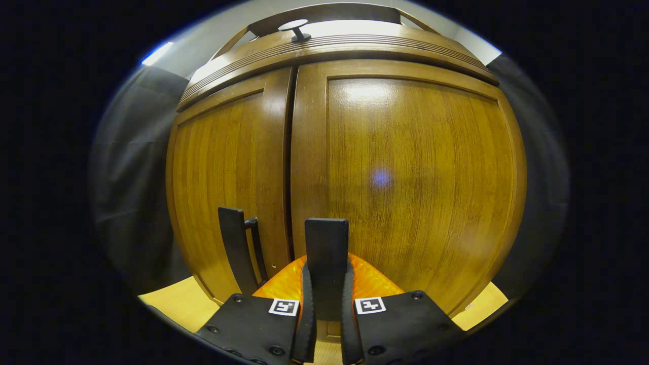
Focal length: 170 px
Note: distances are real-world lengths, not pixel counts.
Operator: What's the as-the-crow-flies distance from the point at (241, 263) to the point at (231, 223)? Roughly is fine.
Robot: 4 cm.
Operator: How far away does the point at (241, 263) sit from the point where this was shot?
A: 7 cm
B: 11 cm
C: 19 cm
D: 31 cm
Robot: B
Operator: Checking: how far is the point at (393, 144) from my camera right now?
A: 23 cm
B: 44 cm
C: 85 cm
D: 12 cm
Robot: D
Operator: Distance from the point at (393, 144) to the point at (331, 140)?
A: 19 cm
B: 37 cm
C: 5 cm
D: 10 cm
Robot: C
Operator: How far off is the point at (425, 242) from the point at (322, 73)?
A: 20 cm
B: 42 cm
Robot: A
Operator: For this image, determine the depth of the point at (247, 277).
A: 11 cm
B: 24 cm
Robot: A
